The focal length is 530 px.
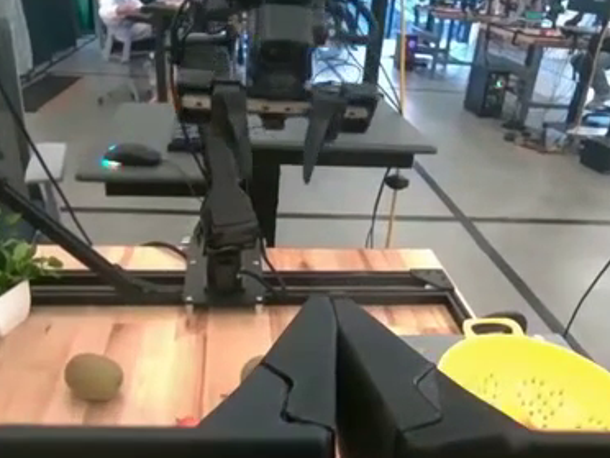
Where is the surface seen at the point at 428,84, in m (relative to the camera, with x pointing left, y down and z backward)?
(-1.468, -1.714, -6.391)

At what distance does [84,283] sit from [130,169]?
380 millimetres

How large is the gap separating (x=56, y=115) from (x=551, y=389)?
4.529 m

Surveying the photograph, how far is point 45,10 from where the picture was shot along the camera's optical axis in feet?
18.236

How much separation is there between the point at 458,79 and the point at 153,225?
4651mm

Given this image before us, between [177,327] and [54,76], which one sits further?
[54,76]

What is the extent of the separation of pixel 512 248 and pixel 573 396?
9.024 ft

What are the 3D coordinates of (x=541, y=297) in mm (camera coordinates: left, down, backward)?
(-1136, 331, -2588)

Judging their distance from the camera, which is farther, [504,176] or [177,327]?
[504,176]

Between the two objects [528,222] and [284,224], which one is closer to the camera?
[284,224]

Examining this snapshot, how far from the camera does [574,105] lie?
460.5cm

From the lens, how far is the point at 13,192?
727mm

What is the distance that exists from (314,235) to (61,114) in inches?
102.70

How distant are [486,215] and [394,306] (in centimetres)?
269.8

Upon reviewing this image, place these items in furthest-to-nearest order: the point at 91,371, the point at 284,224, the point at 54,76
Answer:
the point at 54,76
the point at 284,224
the point at 91,371

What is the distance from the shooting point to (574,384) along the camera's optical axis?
1.437 ft

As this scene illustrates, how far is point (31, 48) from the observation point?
17.929ft

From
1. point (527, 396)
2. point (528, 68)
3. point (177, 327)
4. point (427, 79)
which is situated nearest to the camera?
point (527, 396)

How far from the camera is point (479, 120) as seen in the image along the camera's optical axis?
5390 millimetres

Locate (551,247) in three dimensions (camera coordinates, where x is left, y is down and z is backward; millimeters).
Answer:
(-1406, 103, -3078)

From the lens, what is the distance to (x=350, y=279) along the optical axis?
921 millimetres

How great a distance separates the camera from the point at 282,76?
1.578 ft

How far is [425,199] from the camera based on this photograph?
3566mm
